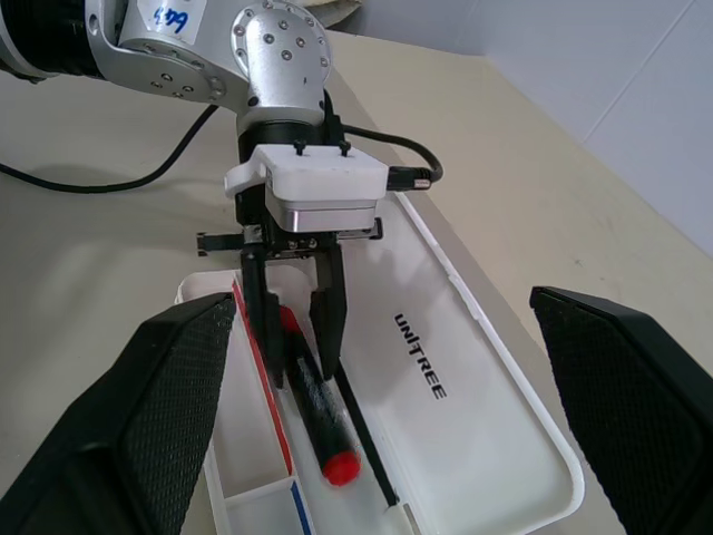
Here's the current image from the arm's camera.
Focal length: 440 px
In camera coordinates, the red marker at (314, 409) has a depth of 0.24 m.
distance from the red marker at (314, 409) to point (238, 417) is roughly 0.04 m
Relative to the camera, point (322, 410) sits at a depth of 0.24 m.
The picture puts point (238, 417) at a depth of 0.24 m.
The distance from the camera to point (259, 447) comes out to 0.23 m.
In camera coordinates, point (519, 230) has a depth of 0.48 m.
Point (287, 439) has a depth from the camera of 0.24 m.
